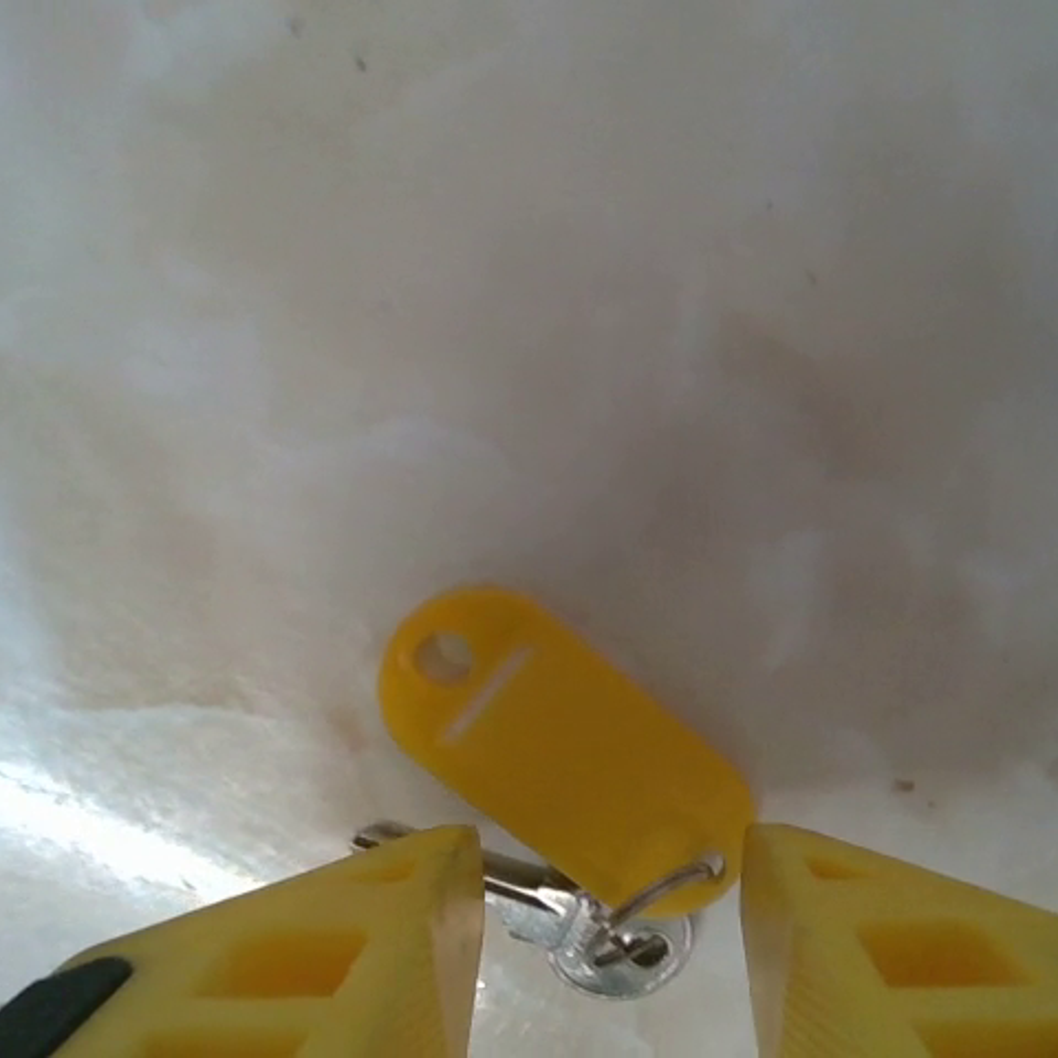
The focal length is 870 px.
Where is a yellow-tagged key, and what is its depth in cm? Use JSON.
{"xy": [503, 704], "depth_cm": 9.7}
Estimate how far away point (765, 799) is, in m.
0.105
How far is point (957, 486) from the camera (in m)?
0.098
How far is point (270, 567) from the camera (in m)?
0.093
